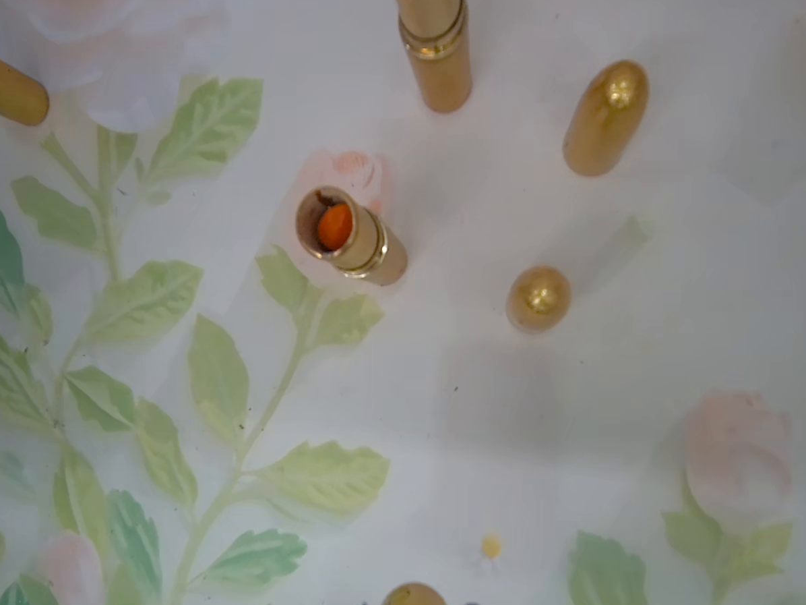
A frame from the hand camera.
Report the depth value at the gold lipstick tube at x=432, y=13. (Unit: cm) About 11.5 cm.
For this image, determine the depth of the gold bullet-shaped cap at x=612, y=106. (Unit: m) It's roughly 0.120 m from the lens.
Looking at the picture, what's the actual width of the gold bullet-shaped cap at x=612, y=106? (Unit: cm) My estimate is 1.7 cm.
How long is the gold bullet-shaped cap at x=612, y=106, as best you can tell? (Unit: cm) Roughly 3.7 cm.
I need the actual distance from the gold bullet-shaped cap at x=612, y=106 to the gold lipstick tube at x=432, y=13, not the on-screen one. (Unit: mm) About 52 mm, straight-line.
